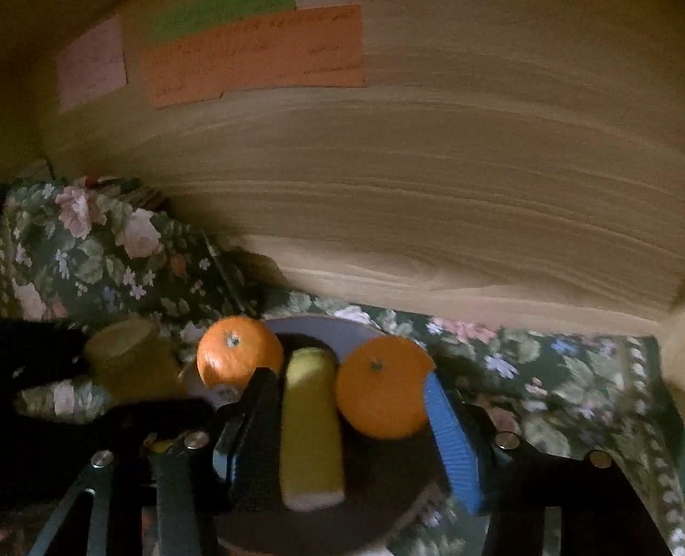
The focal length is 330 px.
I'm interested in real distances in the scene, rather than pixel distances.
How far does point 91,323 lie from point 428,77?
360mm

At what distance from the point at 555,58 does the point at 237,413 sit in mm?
255

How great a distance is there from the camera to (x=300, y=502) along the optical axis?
0.153 metres

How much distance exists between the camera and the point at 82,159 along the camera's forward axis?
0.315 m

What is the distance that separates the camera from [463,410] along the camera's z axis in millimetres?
87

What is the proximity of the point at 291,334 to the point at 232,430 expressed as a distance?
0.195m

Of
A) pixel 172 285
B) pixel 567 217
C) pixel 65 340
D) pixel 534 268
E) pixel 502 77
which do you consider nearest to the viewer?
pixel 65 340

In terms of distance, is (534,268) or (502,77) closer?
(502,77)

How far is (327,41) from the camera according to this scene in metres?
0.189

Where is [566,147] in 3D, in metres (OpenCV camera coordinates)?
(0.155, -0.093, 0.180)

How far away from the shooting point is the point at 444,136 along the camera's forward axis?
0.209 metres

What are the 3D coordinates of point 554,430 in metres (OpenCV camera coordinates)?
(0.159, 0.112, 0.193)

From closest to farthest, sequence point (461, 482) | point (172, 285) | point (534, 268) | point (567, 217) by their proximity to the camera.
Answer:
1. point (461, 482)
2. point (567, 217)
3. point (534, 268)
4. point (172, 285)

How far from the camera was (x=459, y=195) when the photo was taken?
23.1 cm

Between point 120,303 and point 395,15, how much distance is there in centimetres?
31.9

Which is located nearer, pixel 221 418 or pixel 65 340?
pixel 221 418

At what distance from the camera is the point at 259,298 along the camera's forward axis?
1.028ft

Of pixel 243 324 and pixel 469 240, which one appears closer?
pixel 243 324

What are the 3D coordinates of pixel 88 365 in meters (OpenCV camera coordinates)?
(-0.124, 0.040, 0.122)

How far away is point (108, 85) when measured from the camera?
0.794 ft

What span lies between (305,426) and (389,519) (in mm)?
74

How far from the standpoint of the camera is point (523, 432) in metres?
0.197

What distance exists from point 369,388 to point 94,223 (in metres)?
0.259
